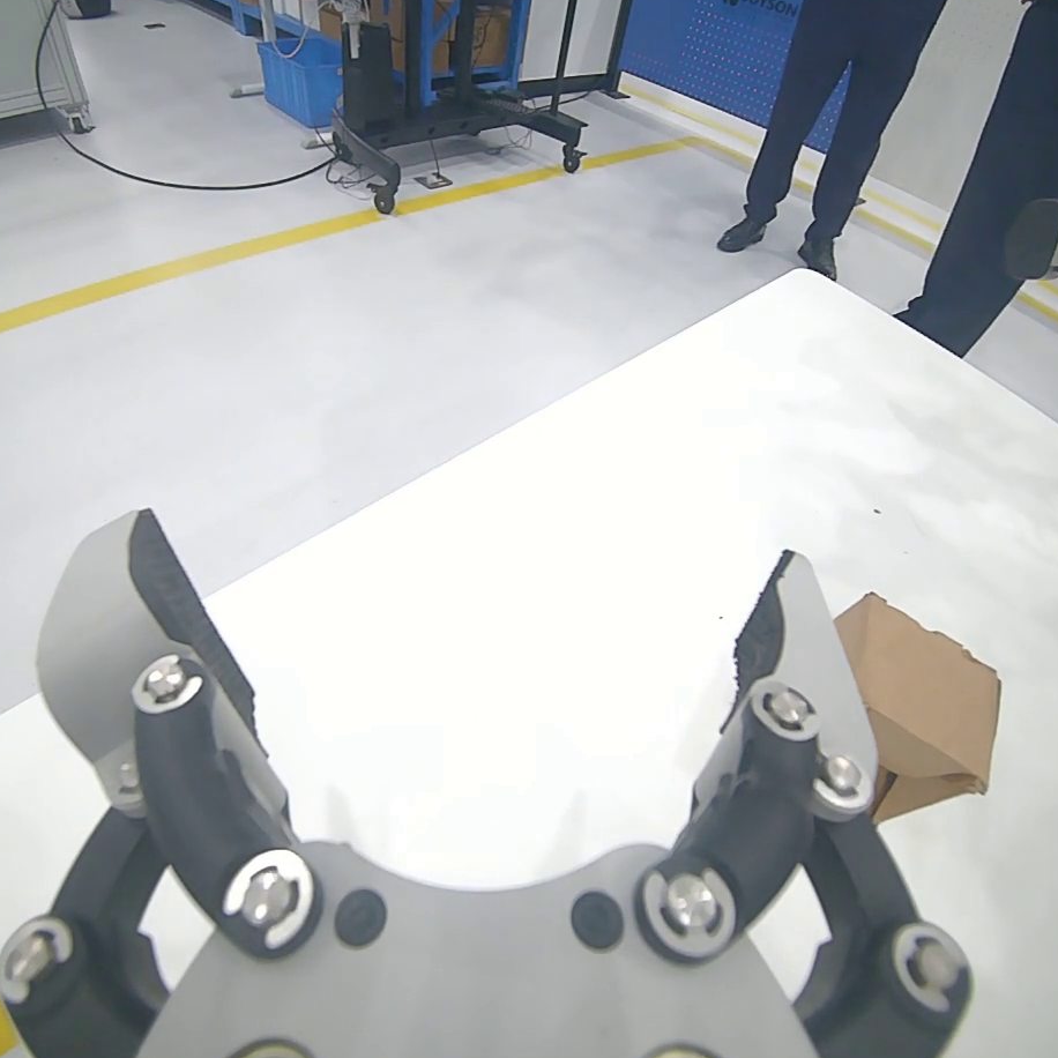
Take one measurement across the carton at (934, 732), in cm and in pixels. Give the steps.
Real span ≈ 9.3 cm
Edge pixels: (910, 616), (948, 798)
Apparent span = √((948 − 910)² + (798 − 616)²) = 186 px
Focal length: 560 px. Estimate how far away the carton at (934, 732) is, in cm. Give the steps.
Distance from the camera = focal length × real span ÷ apparent span = 560 × 9.3 ÷ 186 = 28.0 cm
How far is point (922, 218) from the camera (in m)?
2.421
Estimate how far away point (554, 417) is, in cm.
47.4
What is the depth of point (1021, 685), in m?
0.384
